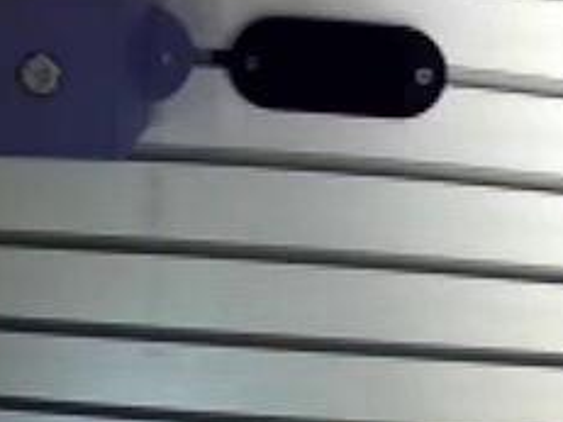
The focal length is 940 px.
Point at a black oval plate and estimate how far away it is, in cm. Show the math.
Position in the image: (327, 64)
Edge pixels: (327, 114), (335, 19)
Size in pixels = √((335 − 327)² + (114 − 19)²) = 95 px
Actual size ≈ 4.6 cm
Depth = focal length × actual size ÷ size in pixels = 940 × 4.6 ÷ 95 = 45.5 cm
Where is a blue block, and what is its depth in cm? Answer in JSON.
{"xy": [54, 74], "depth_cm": 36.8}
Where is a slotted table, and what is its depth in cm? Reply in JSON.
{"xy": [561, 286], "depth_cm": 49.9}
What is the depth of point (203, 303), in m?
0.493
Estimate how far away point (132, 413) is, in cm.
52.2
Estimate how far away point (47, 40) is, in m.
0.362
